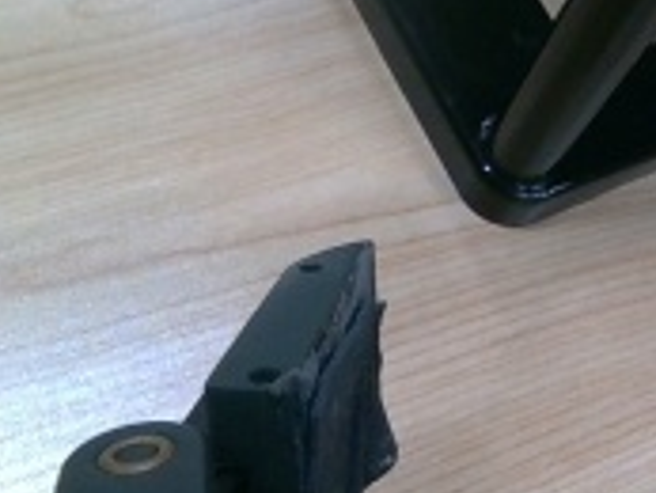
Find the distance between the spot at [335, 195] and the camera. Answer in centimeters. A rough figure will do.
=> 18 centimeters
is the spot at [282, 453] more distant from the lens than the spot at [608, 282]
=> No
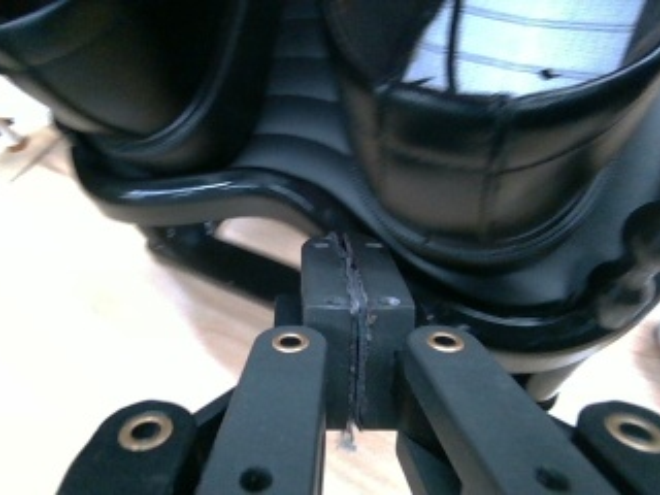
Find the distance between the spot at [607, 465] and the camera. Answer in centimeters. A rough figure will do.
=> 5 centimeters
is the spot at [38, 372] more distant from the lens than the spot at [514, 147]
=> Yes
